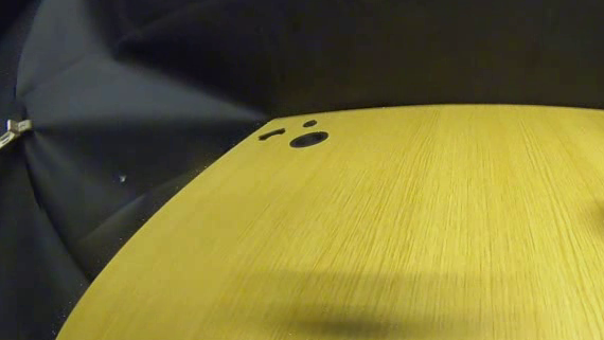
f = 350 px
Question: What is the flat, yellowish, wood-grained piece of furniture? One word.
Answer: Table

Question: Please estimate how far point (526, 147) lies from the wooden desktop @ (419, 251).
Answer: 8.5 in.

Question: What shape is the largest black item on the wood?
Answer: It looks oval.

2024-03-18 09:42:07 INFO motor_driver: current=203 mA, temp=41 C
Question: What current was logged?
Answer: 203 mA

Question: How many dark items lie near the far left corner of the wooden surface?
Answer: Three dark items.

